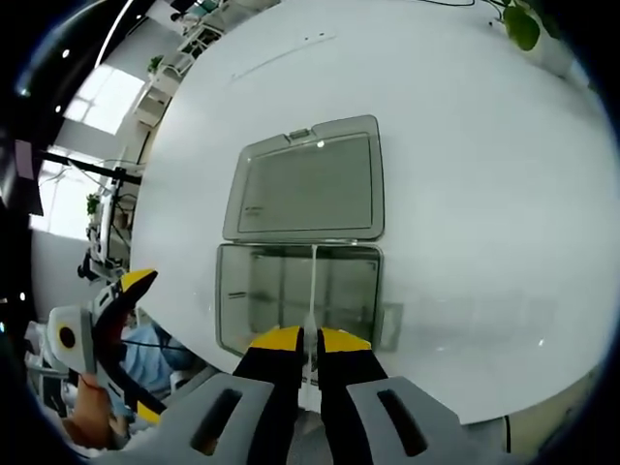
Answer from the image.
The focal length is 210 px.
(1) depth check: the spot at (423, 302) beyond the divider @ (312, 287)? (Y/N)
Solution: N
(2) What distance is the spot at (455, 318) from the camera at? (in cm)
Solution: 13.1 cm
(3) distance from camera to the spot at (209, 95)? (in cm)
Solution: 38.3 cm
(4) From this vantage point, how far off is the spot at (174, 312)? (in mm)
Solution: 315 mm
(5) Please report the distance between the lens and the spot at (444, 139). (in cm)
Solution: 15.0 cm
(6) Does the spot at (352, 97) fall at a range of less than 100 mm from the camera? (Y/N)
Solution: N
